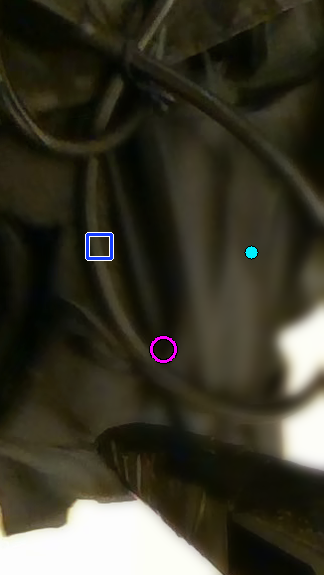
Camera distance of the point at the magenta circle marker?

approximately 162 millimeters

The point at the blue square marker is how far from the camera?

approximately 150 millimeters

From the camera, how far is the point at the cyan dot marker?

approximately 161 millimeters

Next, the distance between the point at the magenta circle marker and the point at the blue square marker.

approximately 31 millimeters

